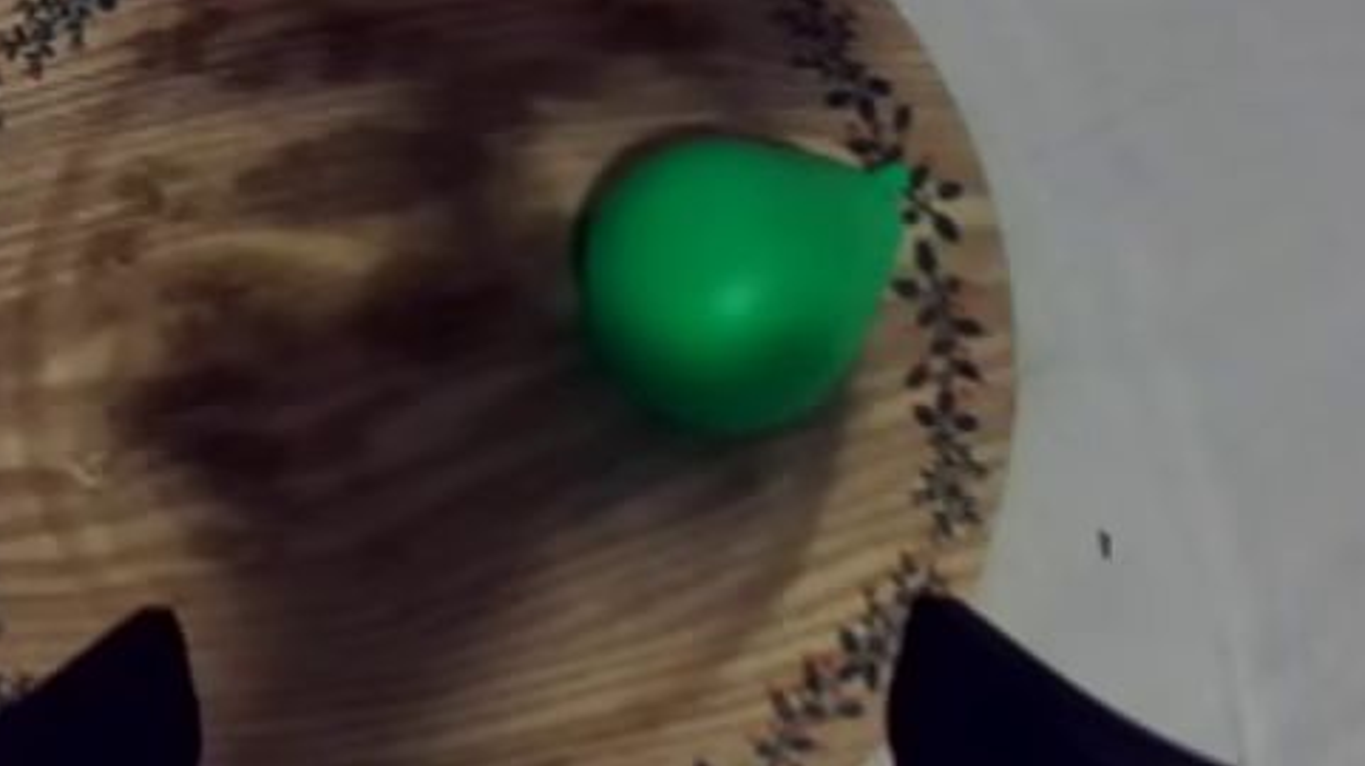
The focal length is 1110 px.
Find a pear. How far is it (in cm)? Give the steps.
Pixel: (739, 282)
Edge pixels: (578, 257), (878, 309)
Apparent span = sqrt((878 - 578)^2 + (309 - 257)^2) = 304 px
Actual span: about 6.6 cm
Distance from the camera = focal length * actual span / apparent span = 1110 * 6.6 / 304 = 24.1 cm
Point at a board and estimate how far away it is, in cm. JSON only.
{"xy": [316, 401], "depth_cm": 26.5}
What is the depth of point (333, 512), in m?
0.27
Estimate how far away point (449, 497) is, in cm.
27.0
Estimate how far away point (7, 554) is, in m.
0.25
